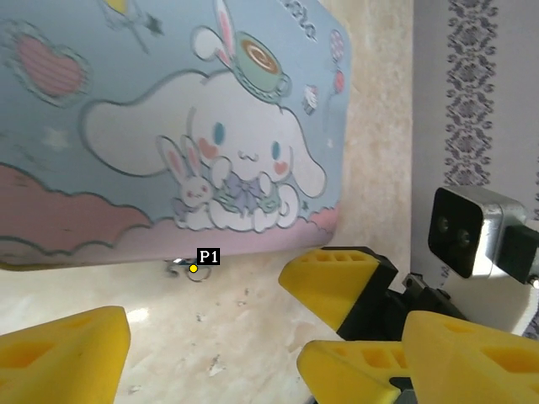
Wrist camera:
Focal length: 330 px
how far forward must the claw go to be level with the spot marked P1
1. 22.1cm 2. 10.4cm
2
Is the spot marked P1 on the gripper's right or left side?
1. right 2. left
2
